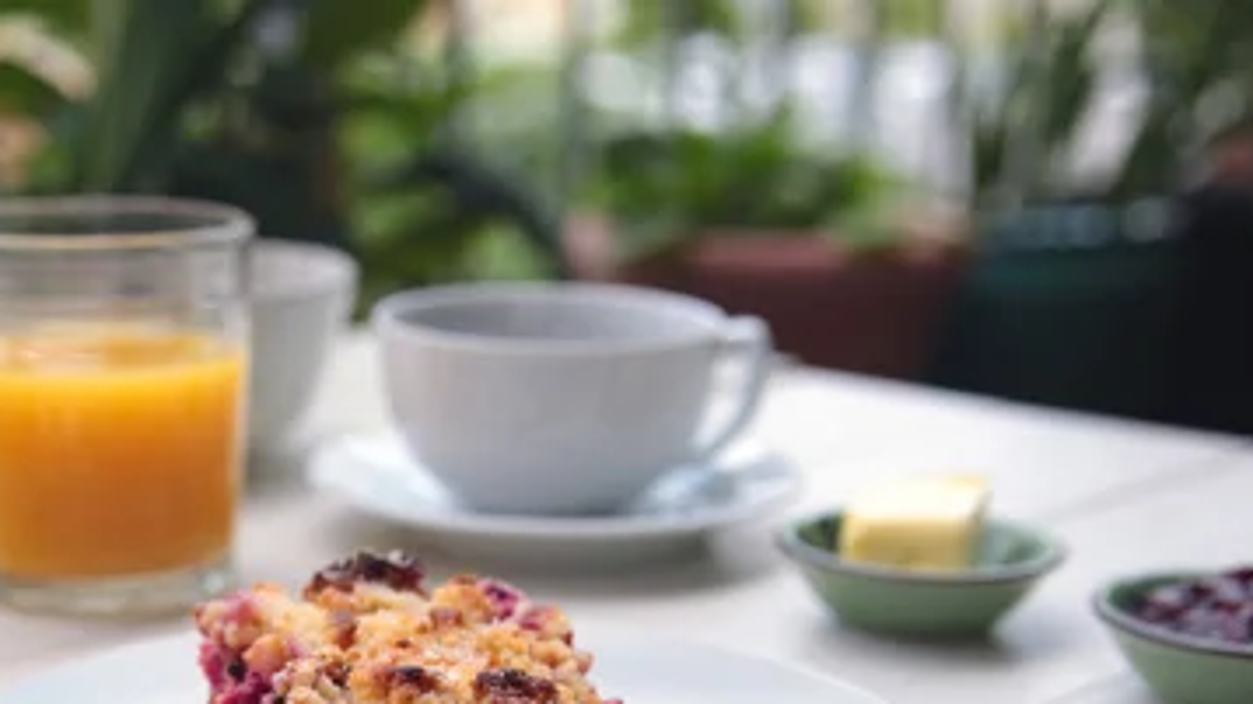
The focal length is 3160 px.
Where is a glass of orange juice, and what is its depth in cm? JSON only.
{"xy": [92, 397], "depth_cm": 81.1}
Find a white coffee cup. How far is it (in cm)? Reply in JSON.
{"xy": [561, 390], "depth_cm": 85.8}
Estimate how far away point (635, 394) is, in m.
0.863
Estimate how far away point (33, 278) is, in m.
0.809
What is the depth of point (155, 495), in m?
0.819
